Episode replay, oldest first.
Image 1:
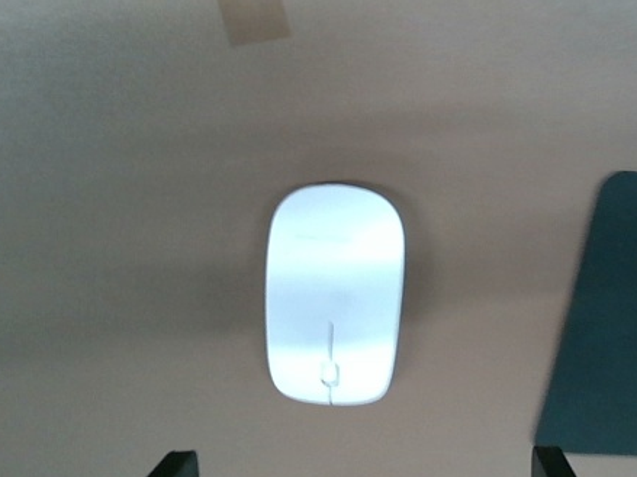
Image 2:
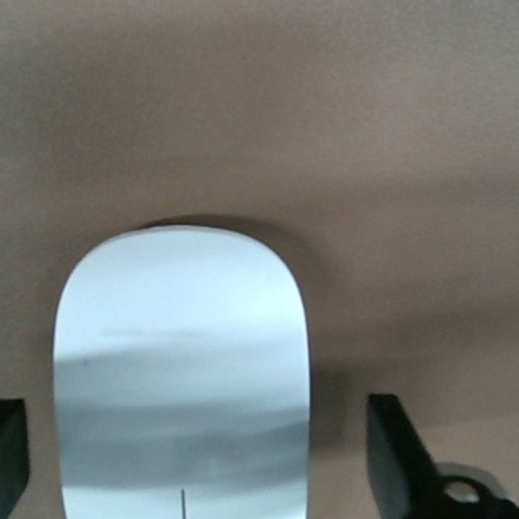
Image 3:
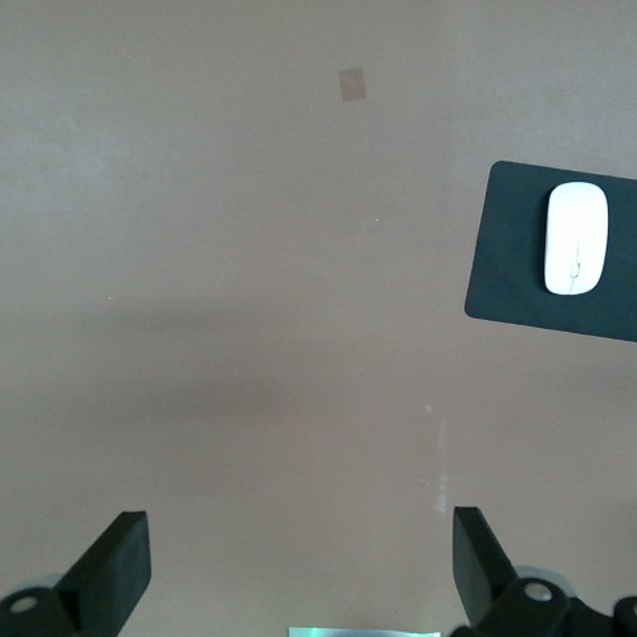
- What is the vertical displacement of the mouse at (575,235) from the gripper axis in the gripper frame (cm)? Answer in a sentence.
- In the wrist camera image, the vertical offset of the mouse at (575,235) from the gripper's pointing line is 11.9 centimeters up.
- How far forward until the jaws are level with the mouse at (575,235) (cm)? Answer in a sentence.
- Along where the gripper points, the separation between its tips and the mouse at (575,235) is 35.1 centimeters.
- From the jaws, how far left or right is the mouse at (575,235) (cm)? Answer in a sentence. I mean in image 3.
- The lateral move that lines the hand up with the mouse at (575,235) is 24.5 centimeters right.
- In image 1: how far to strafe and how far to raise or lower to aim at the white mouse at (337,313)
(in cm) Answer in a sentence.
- In the plane at right angles to the fingers, the tool must move to align with the white mouse at (337,313) by 1.9 centimeters left and 2.5 centimeters up.
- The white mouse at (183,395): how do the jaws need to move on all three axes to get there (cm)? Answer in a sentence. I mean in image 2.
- Getting the fingertips onto the white mouse at (183,395) requires moving 0.2 centimeters left, 1.5 centimeters up and 2.3 centimeters back.
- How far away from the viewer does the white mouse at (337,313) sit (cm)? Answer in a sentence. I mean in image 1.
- Relative to the camera, the white mouse at (337,313) sits at a depth of 25.1 centimeters.
